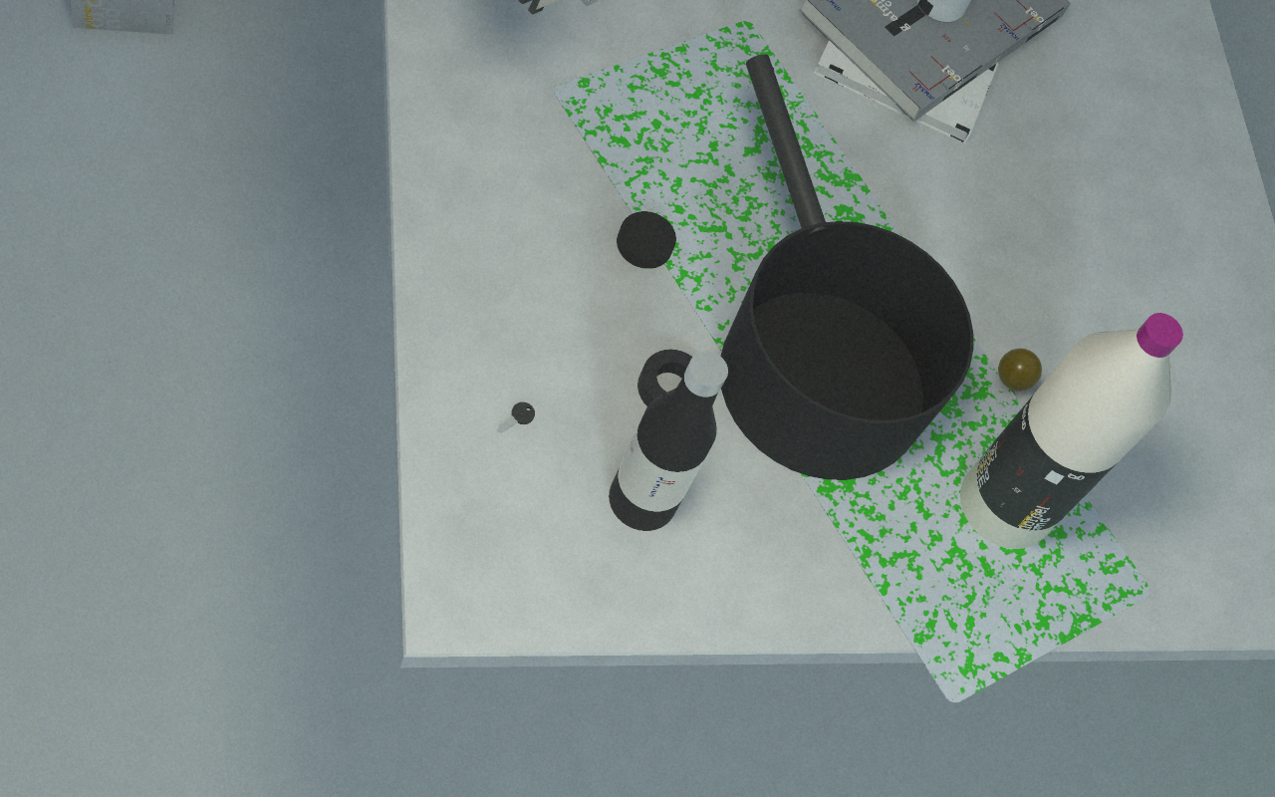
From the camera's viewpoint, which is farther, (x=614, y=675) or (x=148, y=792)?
(x=614, y=675)

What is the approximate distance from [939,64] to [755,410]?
1.535 ft

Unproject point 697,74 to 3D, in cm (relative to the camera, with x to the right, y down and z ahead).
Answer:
(5.9, -31.9, 181.7)

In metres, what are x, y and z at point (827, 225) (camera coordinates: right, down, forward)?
(0.166, -0.151, 1.618)

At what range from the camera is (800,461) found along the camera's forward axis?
1.610 metres

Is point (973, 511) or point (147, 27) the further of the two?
point (147, 27)

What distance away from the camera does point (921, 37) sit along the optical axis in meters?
1.855

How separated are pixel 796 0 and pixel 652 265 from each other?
380mm

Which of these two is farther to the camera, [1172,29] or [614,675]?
[614,675]

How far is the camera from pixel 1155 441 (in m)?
1.727

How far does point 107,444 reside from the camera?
2471 millimetres

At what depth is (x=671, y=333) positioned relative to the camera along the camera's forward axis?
65.74 inches

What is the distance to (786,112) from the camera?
64.76 inches

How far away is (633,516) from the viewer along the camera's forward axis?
1551 millimetres

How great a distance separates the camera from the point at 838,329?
170.4 cm

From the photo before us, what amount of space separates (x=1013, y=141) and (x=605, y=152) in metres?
0.427

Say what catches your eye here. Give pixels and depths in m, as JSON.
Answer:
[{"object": "cap", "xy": [645, 239], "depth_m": 1.691}, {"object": "bottle", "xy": [668, 447], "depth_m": 1.445}]

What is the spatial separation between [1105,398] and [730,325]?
384mm
